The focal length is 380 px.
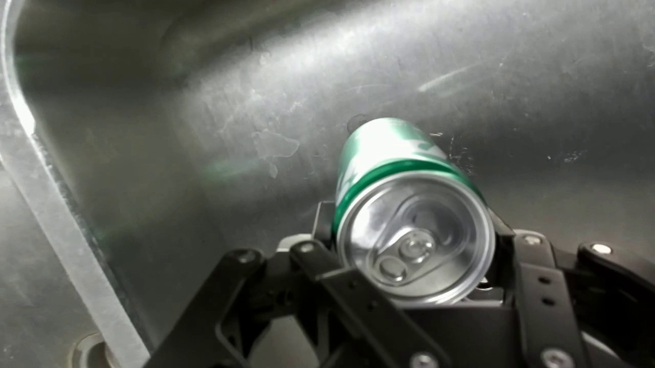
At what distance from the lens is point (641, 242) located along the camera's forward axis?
0.823ft

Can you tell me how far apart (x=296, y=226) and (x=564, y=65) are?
0.209m

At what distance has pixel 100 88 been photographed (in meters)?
0.210

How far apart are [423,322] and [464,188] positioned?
0.195 feet

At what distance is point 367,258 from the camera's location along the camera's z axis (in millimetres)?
141

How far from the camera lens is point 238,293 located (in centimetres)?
10.0

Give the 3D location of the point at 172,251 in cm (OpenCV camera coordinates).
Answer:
(-9.9, 4.2, 23.4)

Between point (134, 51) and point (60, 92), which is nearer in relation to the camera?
point (60, 92)

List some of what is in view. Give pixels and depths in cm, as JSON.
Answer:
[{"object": "can", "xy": [391, 140], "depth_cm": 16.7}]

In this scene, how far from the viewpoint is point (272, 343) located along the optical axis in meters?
0.321

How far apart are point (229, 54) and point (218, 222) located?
12.6 centimetres

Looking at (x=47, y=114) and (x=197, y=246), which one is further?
(x=197, y=246)

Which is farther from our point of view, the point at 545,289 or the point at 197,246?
the point at 197,246

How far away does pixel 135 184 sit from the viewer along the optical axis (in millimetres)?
222

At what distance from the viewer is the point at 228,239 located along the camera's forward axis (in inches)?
11.79

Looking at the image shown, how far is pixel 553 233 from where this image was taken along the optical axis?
0.851 feet

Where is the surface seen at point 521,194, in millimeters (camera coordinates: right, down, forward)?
(130, 7, 255)

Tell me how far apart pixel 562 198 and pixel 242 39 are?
24.1 cm
